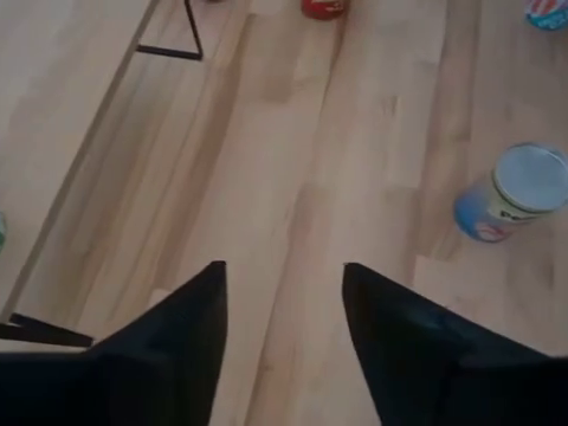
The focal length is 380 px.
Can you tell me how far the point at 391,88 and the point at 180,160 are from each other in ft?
0.961

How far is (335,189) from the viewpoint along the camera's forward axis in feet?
1.528

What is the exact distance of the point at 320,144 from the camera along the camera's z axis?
488 millimetres

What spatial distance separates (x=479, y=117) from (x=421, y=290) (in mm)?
238

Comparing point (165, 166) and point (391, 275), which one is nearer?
point (391, 275)

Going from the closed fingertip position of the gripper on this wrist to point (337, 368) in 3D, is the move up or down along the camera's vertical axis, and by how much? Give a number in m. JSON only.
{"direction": "down", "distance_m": 0.139}

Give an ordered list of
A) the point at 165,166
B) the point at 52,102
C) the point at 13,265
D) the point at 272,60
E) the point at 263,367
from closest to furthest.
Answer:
the point at 13,265, the point at 52,102, the point at 263,367, the point at 165,166, the point at 272,60

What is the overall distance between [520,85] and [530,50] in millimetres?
63

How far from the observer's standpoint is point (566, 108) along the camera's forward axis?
1.642ft

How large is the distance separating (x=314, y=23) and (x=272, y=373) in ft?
1.569

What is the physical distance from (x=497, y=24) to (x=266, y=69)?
32.8cm

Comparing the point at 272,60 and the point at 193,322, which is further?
the point at 272,60

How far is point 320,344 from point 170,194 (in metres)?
0.248

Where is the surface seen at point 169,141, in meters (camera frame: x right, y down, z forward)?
(-0.151, -0.094, 0.496)

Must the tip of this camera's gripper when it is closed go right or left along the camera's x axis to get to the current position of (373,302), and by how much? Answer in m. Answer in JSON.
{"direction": "right", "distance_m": 0.017}

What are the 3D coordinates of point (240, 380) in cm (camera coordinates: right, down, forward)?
(-4.5, 17.3, 39.1)

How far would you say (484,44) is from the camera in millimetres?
541

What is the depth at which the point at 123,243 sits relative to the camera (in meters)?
0.446

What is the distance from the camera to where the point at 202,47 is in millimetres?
554

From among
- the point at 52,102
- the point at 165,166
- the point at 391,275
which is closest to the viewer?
the point at 52,102

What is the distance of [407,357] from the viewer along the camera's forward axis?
2.86 inches

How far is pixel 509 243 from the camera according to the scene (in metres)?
0.439

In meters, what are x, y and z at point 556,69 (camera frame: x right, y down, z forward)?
(0.355, -0.188, 0.523)

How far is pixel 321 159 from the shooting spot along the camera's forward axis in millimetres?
481

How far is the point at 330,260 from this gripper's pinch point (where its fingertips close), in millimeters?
330

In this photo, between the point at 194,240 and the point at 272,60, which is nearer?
the point at 194,240

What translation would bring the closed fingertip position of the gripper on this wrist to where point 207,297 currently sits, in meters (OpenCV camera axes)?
(-0.018, -0.002, -0.031)
